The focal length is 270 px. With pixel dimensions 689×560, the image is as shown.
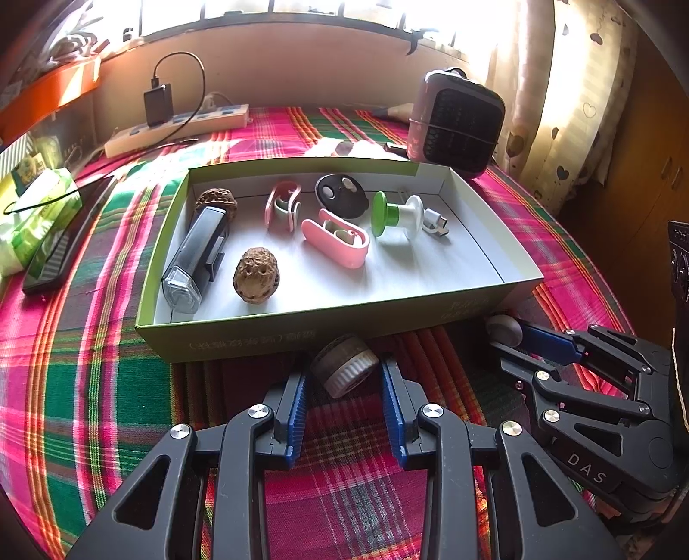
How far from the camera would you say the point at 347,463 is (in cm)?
10.1

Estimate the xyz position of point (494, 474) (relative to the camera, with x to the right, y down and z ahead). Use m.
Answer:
(0.047, 0.056, 0.058)

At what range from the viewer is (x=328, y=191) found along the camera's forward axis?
0.188 m

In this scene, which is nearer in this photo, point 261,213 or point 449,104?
point 261,213

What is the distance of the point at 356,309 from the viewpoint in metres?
0.111

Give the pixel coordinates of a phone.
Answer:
(60, 253)

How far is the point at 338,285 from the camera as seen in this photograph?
0.527 feet

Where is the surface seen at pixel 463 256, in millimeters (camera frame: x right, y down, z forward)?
(96, -29, 198)

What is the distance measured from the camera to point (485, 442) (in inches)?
2.56

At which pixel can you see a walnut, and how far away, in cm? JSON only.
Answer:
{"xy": [256, 280], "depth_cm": 12.3}

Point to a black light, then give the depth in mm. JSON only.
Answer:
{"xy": [196, 258], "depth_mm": 123}

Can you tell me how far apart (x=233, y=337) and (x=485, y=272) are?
0.185 meters

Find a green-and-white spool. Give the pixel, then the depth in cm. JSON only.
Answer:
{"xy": [394, 216], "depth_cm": 17.7}

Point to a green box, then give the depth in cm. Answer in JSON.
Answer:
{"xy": [240, 340], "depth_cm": 10.8}

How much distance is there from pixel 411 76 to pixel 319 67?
0.207m

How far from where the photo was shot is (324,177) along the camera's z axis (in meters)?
0.189

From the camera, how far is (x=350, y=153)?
0.965ft

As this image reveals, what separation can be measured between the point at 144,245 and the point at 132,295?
50 mm

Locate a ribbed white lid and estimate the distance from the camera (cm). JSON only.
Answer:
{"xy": [347, 371], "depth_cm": 10.5}

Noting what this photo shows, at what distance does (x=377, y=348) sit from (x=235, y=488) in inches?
4.06

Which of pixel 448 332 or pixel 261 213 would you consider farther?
pixel 261 213

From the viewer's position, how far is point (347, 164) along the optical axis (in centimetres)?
20.6

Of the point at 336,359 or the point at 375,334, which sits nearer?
the point at 336,359
